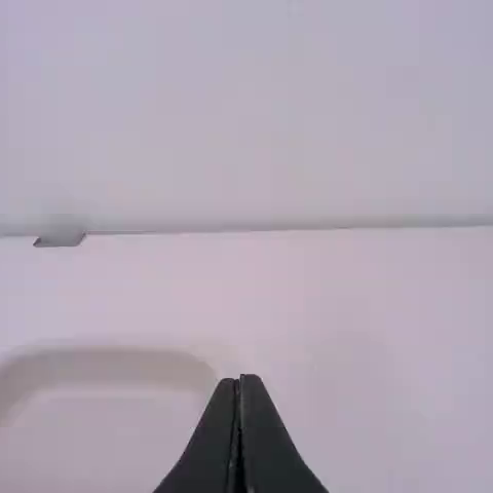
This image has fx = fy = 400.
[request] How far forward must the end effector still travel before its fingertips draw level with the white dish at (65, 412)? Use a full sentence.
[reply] Looking down the gripper's axis, the fingertips are behind the white dish at (65, 412) by 15.7 cm.
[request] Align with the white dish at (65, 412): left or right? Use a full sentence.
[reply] To bring the tool in line with the white dish at (65, 412), nudge it left.
